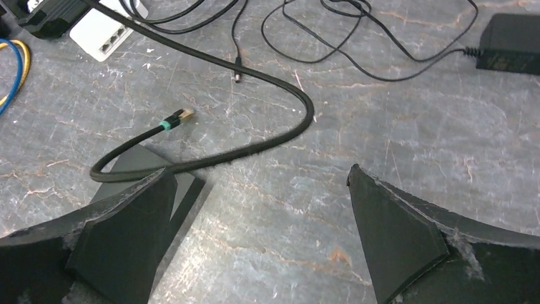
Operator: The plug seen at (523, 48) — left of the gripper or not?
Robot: No
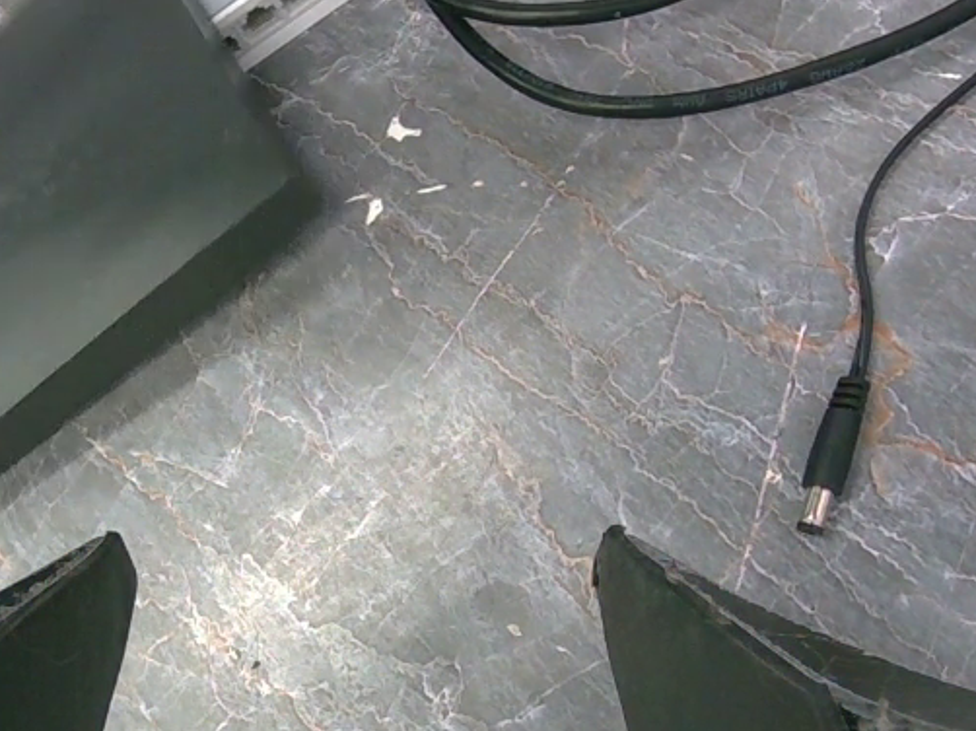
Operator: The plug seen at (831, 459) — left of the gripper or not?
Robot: No
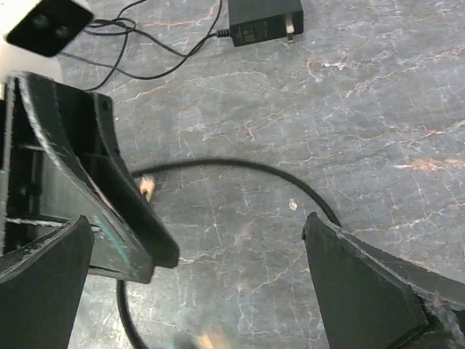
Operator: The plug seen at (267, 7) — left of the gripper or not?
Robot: No
